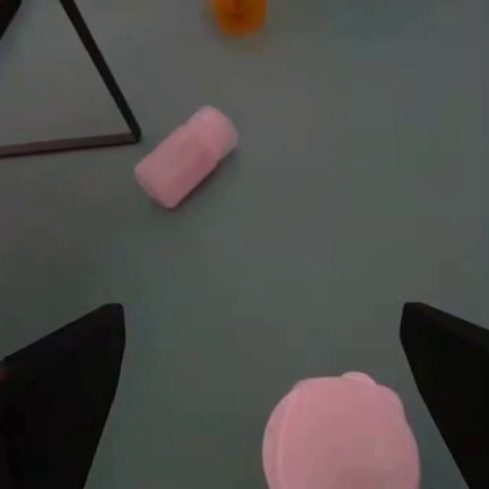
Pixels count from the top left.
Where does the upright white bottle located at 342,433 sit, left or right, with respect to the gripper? right
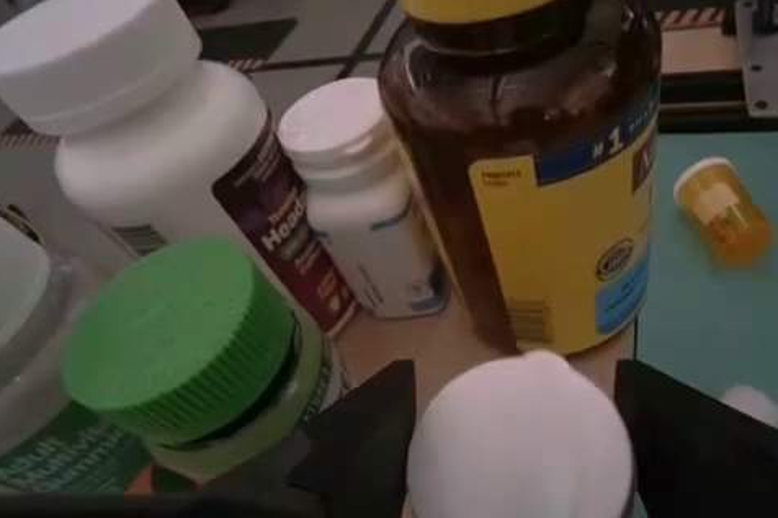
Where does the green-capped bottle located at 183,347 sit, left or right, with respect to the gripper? left
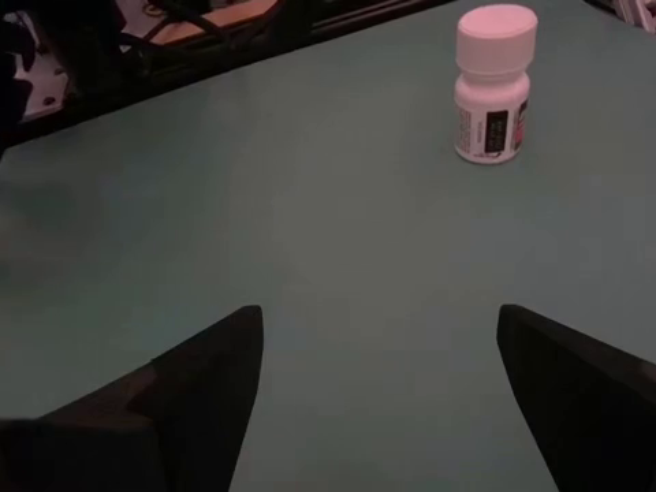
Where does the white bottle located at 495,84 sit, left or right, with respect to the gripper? right
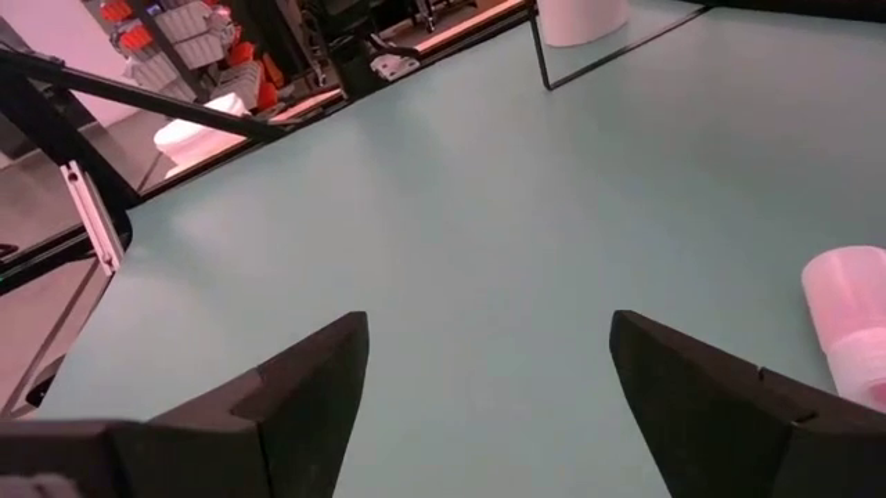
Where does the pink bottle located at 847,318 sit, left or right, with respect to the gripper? right
